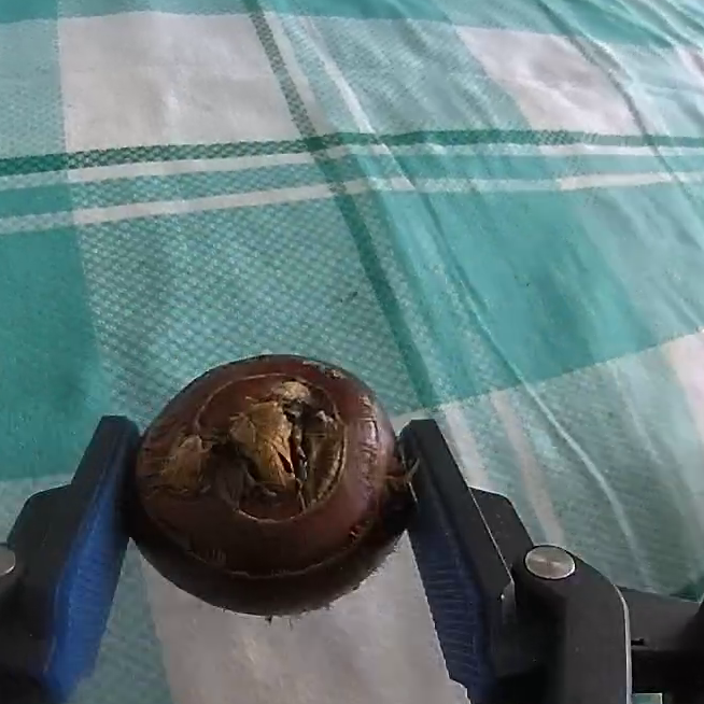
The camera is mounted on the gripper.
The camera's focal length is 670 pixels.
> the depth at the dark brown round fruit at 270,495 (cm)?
9.7 centimetres.
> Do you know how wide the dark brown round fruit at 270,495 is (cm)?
4.5 centimetres.
